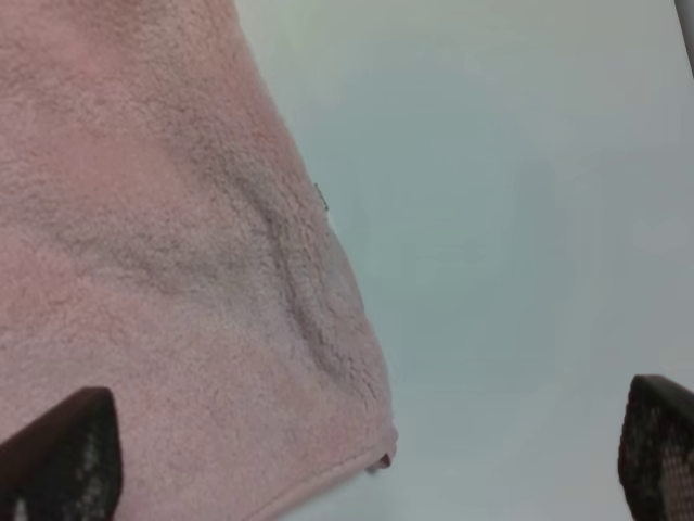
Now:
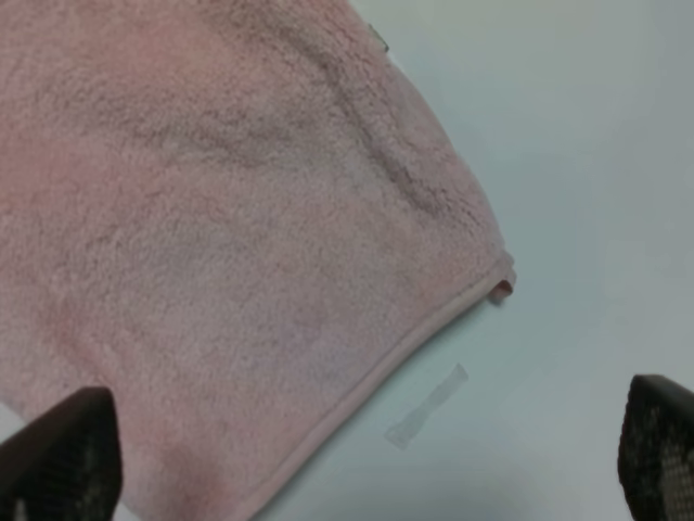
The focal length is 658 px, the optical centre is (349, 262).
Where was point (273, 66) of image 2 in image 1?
[219, 207]
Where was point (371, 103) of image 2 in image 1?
[304, 265]
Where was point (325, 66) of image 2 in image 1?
[270, 221]
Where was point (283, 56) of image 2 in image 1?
[231, 201]
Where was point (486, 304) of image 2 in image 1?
[362, 472]
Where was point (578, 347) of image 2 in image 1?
out of view
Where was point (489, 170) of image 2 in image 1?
[392, 341]
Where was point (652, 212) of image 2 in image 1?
[524, 410]
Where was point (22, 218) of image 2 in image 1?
out of view
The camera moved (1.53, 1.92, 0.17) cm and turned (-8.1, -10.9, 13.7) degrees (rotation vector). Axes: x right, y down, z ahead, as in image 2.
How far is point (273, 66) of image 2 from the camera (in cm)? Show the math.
Match in image 1: (219, 207)
Lens distortion: small
Without the rotation = (219, 207) rotated by (8.1, 10.9, -13.7) degrees = (323, 132)
Shift in y = 132 - 66 = 66 px
Pixels from centre = 132 - 262 = -130 px
Depth = (focal length × move down - pixels from centre × move ahead) / shift = (658 × 1.92 - (-130) × 0.17) / 66 = (1263.36 - (-22.1)) / 66 = 1285.46 / 66 = 19.5 cm
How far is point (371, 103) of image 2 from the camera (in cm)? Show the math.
Match in image 1: (304, 265)
Lens distortion: small
Without the rotation = (304, 265) rotated by (8.1, 10.9, -13.7) degrees = (420, 167)
Shift in y = 167 - 103 = 64 px
Pixels from centre = 167 - 262 = -95 px
Depth = (focal length × move down - pixels from centre × move ahead) / shift = (658 × 1.92 - (-95) × 0.17) / 64 = (1263.36 - (-16.15)) / 64 = 1279.51 / 64 = 20.0 cm
